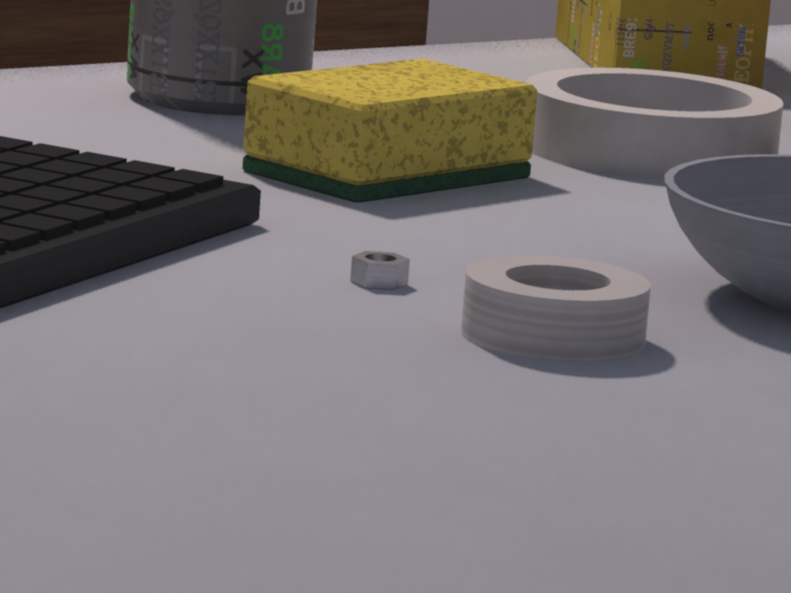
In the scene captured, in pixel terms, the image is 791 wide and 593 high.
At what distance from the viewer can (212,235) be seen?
1143 mm

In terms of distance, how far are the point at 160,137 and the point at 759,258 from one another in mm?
310

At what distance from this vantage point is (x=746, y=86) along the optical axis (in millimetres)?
1363

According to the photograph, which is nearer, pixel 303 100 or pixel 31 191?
pixel 31 191

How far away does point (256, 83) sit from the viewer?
4.075 ft

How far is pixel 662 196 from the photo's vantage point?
4.147 ft

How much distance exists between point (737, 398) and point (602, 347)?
0.048 m

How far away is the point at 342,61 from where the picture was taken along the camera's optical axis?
58.73 inches

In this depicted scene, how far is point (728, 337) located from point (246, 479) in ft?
0.764

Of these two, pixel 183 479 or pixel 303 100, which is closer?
pixel 183 479

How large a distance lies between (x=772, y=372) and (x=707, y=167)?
5.44 inches

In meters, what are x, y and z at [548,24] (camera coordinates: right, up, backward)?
(0.189, 0.336, -4.266)

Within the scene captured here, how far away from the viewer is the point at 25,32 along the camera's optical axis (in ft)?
5.879

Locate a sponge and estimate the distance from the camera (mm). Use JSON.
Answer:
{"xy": [388, 129], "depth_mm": 1217}

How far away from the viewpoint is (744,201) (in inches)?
45.57

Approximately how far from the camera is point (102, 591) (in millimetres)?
791

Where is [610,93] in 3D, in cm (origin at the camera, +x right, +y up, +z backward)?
(8.6, 8.1, -137.3)

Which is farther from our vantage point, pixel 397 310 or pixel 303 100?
pixel 303 100
